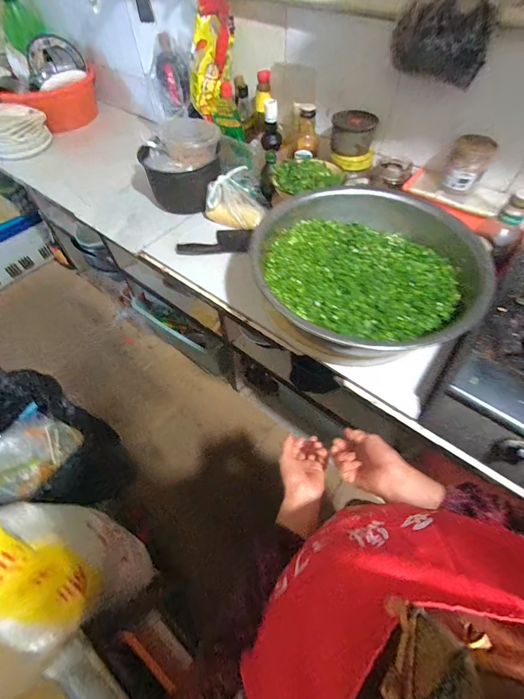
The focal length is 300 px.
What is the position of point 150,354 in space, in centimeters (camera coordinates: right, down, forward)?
(-59.1, 2.5, 160.2)

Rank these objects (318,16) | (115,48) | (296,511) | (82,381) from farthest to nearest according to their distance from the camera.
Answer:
(82,381)
(115,48)
(318,16)
(296,511)

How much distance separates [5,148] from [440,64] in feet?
4.36

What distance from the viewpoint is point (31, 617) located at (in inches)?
20.56

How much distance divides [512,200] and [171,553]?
1.48 metres

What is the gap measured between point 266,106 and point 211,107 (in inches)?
8.45

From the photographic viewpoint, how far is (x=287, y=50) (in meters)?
0.77

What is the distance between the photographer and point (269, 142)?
0.82m

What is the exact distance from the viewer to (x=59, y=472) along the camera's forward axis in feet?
2.67

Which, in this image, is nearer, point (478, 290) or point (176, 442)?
point (478, 290)

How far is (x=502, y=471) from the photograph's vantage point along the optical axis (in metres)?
0.50

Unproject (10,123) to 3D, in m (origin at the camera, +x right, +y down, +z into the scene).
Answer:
(-0.858, -0.771, 1.029)

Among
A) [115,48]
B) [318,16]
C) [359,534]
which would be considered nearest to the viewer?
[359,534]

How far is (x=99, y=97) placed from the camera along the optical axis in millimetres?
1187

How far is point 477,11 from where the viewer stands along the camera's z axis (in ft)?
1.82

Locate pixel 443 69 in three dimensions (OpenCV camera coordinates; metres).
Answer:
(0.389, -0.601, 0.646)

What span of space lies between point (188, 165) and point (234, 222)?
0.19 meters

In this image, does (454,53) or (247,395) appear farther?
(247,395)

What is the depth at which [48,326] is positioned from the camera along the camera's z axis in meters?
1.64

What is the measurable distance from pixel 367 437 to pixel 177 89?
1169 millimetres

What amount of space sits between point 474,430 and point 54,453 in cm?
112.0

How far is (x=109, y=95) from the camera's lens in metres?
1.19

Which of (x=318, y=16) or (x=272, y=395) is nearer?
(x=318, y=16)
